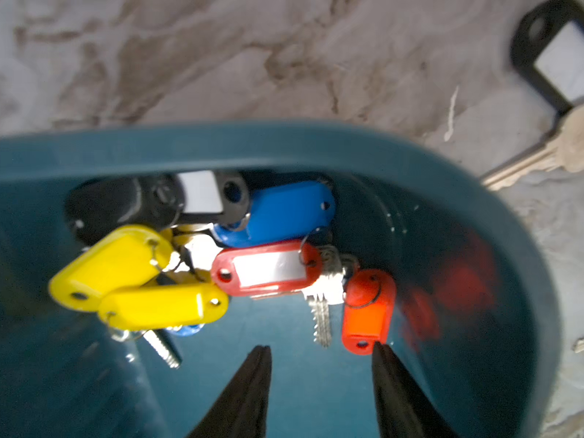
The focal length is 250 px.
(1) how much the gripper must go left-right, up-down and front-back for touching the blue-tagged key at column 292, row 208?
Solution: Left by 1.3 cm, up by 4.8 cm, forward by 2.5 cm.
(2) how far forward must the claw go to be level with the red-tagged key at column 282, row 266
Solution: 2.2 cm.
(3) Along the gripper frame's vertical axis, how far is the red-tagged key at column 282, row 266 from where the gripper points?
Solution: Up by 2.4 cm.
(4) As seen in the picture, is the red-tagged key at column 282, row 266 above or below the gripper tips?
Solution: Above.
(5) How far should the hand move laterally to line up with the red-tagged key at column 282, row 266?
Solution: Left by 1.8 cm.
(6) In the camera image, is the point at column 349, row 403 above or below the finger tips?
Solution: Below.
